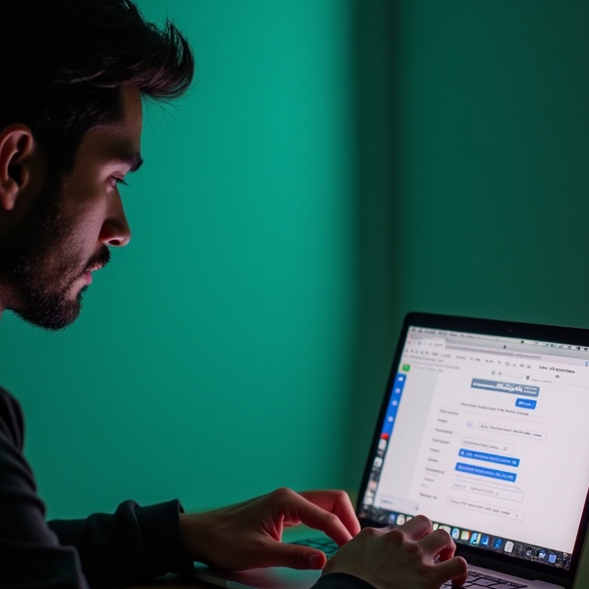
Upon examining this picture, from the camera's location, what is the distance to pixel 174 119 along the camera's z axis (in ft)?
6.58

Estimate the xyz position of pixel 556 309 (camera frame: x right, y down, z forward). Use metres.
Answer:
(0.53, 0.03, 2.11)

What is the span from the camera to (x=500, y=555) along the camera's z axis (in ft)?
3.80

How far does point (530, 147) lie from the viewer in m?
2.15

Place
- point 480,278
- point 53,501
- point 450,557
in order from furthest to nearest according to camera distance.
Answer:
point 480,278 → point 53,501 → point 450,557

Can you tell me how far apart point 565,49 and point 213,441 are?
105 centimetres

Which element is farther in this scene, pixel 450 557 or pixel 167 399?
pixel 167 399

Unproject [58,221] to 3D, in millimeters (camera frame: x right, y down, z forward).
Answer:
(-211, -65, 918)

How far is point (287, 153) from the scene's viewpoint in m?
2.25

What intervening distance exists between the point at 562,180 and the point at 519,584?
1.17 metres

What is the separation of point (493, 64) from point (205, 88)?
0.62 m

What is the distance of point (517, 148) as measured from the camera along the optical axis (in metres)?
2.18

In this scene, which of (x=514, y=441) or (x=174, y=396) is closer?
(x=514, y=441)

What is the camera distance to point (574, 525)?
111 centimetres

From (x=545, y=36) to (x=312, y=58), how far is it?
497 mm

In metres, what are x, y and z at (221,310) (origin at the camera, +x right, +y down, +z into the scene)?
(-0.15, 0.03, 2.12)

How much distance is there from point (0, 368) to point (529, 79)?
1.20 m

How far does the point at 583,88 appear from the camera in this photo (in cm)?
205

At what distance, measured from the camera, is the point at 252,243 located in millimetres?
2177

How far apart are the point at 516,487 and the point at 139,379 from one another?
0.96m

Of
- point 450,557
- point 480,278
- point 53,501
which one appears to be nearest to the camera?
point 450,557

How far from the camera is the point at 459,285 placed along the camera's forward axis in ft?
7.57

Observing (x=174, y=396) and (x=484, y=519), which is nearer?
(x=484, y=519)
